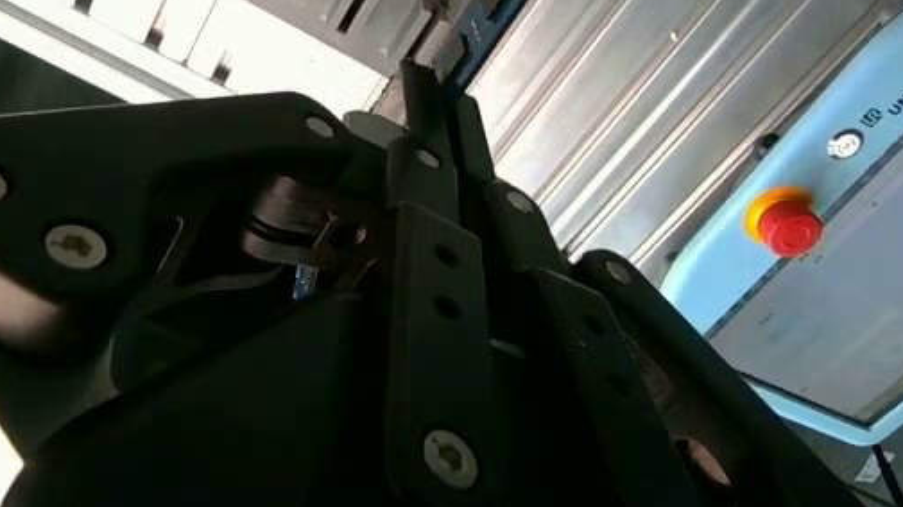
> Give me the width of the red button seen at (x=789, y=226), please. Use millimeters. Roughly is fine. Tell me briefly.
I'd estimate 28 millimeters.
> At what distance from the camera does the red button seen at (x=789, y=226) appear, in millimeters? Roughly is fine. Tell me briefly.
About 363 millimeters from the camera.
